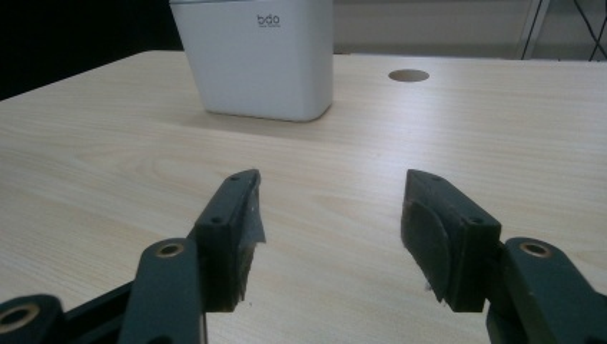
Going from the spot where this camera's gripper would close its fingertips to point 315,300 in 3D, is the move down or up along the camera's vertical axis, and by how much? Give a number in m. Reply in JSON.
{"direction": "down", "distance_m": 0.054}

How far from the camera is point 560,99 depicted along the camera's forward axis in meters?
0.290

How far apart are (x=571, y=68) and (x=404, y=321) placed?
1.283 ft

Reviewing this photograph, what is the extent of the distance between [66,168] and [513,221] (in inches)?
13.46

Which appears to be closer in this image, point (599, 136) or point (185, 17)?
point (599, 136)

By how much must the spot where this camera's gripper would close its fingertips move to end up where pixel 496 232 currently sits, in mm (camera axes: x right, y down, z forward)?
(34, 7, -44)

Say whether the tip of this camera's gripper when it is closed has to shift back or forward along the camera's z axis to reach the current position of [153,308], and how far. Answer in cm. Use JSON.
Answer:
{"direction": "back", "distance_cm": 6.2}

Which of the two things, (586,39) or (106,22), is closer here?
(106,22)

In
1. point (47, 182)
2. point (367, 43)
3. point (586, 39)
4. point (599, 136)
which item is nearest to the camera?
point (599, 136)

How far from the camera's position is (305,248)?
0.566 feet

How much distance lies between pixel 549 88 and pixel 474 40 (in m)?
1.221

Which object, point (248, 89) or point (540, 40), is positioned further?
point (540, 40)

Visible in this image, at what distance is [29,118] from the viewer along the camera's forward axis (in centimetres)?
37.7

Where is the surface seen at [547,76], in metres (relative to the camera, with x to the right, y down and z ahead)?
(0.270, -0.105, 0.340)

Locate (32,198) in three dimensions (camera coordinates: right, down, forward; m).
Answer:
(-0.210, 0.021, 0.239)

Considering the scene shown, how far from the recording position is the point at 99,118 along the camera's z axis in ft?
1.176

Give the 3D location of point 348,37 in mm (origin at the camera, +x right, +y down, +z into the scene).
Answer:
(227, -664, 1542)

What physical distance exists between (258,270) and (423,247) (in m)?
0.101

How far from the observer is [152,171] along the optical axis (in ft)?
0.835

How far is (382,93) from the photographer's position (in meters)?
0.341

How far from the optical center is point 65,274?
174 millimetres

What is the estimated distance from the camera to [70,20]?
758 mm

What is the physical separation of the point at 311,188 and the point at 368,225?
0.051 metres

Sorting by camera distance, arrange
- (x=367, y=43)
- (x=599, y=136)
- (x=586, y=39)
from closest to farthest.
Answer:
(x=599, y=136), (x=586, y=39), (x=367, y=43)

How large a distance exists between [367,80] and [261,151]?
18.7 centimetres

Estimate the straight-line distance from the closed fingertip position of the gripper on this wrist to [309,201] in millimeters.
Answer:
92

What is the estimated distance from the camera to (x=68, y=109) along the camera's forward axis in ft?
1.279
